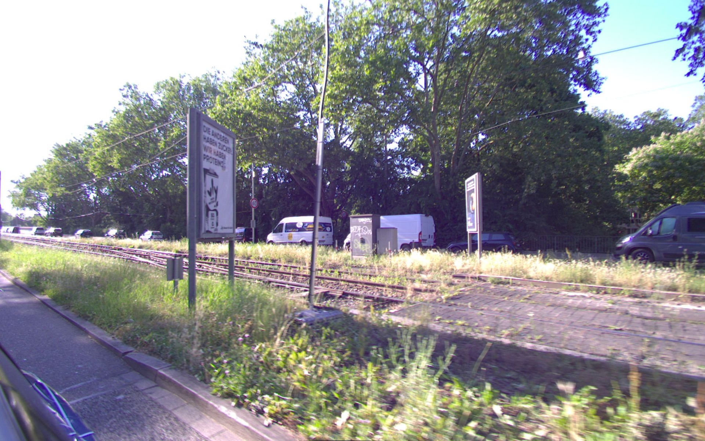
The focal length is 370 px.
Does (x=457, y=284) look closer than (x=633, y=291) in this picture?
No

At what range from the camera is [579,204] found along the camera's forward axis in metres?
29.5

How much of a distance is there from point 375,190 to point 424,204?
16.7ft

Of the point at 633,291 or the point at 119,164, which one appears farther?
the point at 119,164

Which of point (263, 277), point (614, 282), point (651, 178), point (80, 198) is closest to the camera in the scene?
point (614, 282)

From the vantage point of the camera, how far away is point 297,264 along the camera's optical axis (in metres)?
15.9

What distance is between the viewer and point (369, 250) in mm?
15455

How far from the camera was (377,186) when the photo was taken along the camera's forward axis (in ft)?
98.3

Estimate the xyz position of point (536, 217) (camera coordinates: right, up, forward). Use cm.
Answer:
(1253, 12, 2421)

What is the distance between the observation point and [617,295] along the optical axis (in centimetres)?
846

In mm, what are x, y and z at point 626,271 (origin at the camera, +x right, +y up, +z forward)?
(7767, -1418, 10197)

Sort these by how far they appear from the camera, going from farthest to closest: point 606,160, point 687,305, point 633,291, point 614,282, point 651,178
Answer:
point 651,178 → point 606,160 → point 614,282 → point 633,291 → point 687,305

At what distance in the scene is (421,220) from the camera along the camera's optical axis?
21144 mm

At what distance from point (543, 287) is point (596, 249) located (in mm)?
17375

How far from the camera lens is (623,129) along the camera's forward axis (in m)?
60.4

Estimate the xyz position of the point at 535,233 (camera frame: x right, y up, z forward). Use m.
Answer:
(12.09, -0.91, 23.44)

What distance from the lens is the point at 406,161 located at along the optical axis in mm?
29375

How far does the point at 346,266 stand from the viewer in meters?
14.2

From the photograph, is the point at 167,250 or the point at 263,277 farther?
the point at 167,250

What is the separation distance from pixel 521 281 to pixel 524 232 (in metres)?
15.6

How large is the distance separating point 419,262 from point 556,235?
14.5 meters

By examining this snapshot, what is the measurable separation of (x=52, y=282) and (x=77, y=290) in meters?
1.74

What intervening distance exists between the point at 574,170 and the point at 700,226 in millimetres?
7662
